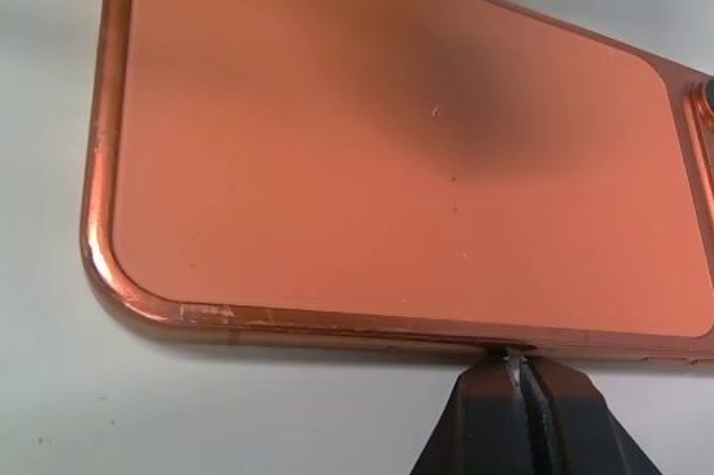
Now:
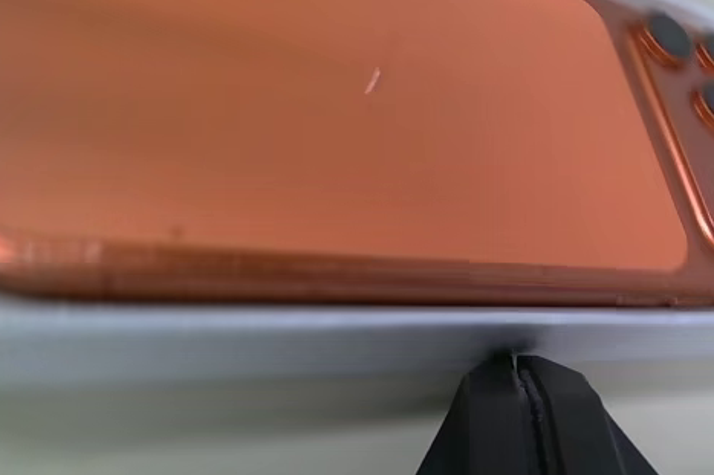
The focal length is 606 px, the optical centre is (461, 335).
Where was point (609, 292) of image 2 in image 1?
moved
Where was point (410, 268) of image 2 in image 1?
moved
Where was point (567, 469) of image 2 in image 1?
on the gripper
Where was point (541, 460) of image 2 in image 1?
on the gripper
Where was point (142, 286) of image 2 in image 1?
moved
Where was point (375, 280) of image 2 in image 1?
moved
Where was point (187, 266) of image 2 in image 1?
moved
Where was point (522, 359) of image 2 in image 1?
on the gripper
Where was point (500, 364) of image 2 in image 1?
on the gripper
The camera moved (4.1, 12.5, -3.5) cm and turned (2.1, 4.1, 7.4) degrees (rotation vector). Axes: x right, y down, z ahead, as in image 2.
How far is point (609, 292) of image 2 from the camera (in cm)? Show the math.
In image 1: it moved, so can't triangulate
Estimated depth ≈ 10.0 cm
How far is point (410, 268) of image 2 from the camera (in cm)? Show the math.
In image 1: it moved, so can't triangulate
Estimated depth ≈ 8.0 cm
